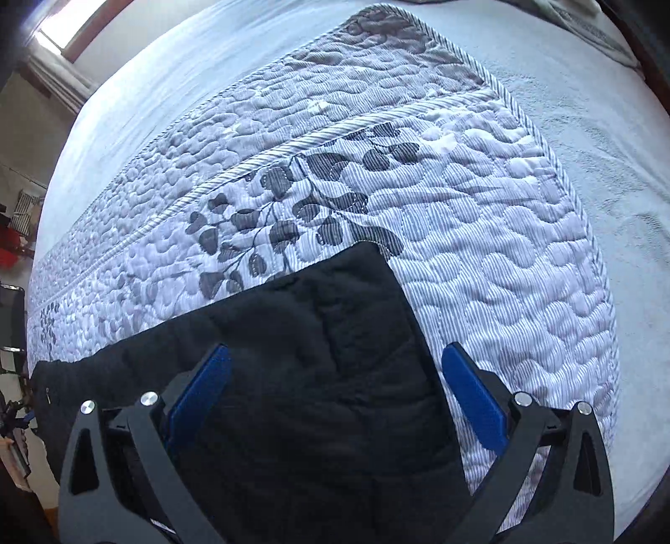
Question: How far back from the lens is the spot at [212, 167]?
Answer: around 19.6 centimetres

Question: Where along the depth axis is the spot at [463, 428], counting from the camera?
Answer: around 10.9 centimetres

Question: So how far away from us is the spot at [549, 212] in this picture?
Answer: around 11.7 centimetres

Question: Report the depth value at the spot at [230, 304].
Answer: around 15.9 centimetres

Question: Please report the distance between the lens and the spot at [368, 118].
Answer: around 16.5 centimetres

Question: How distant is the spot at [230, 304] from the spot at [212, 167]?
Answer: around 12.8 centimetres

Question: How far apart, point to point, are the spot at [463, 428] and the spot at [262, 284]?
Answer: around 14.6 centimetres

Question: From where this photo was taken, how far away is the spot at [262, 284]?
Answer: around 15.7 centimetres

